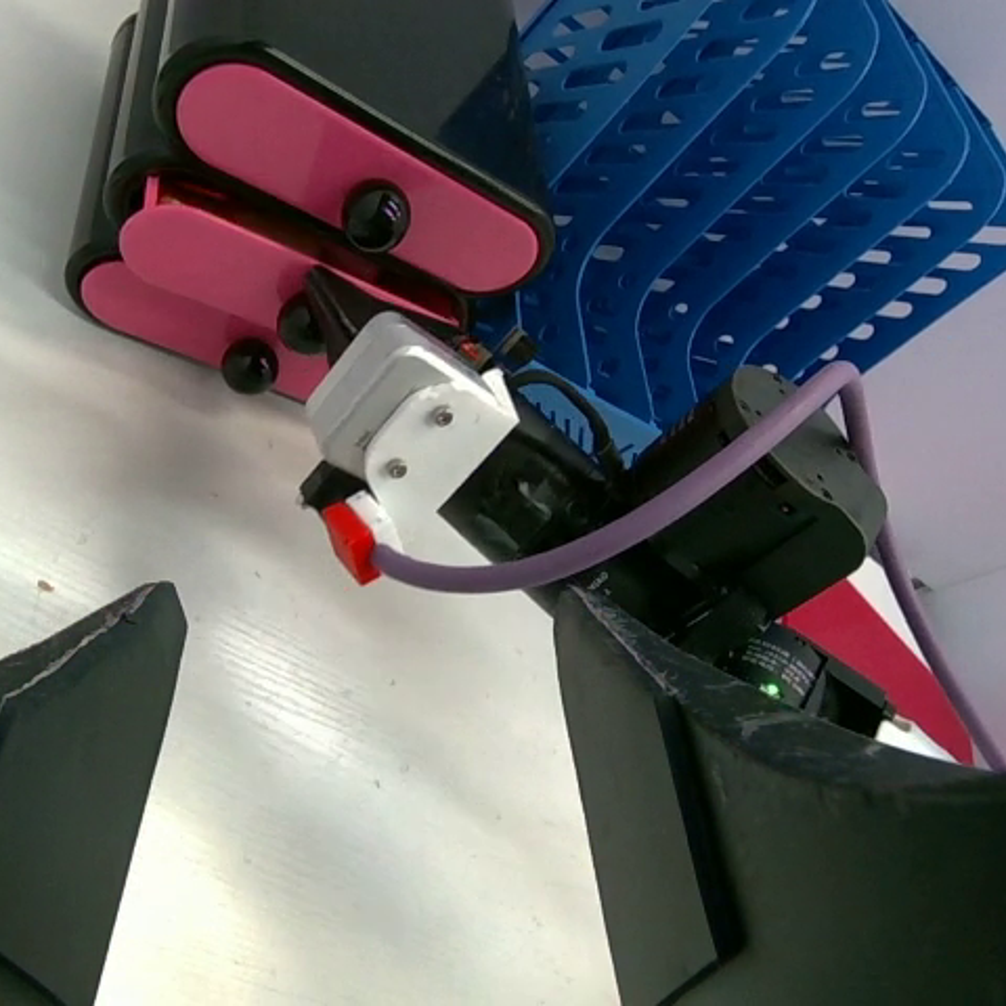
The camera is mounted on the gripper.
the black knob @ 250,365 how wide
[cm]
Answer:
2.9
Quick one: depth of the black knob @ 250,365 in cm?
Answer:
43.1
